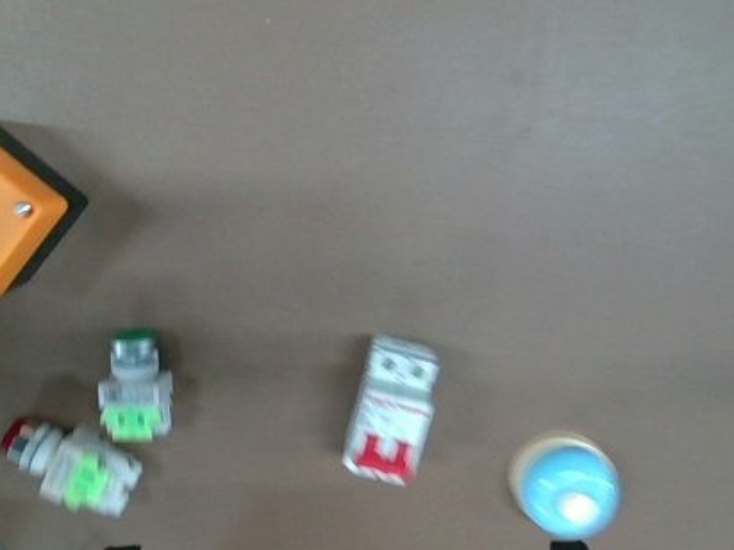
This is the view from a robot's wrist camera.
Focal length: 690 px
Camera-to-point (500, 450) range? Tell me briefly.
Depth: 0.450 m.

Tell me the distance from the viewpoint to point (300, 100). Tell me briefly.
Roughly 0.414 m from the viewpoint.

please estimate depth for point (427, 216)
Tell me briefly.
0.424 m.

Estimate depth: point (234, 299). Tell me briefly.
0.436 m or so.

